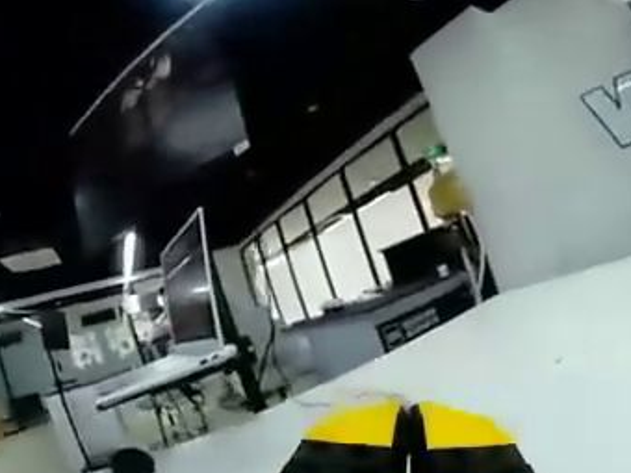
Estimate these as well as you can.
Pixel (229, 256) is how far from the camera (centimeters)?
About 609.7 centimeters.
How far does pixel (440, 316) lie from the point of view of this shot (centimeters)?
About 250.5 centimeters.
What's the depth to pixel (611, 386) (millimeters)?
About 262 millimeters.
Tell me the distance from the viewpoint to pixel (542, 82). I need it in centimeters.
About 226.3 centimeters.
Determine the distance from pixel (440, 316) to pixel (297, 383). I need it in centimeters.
About 114.9 centimeters.
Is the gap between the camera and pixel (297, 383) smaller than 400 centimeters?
Yes.
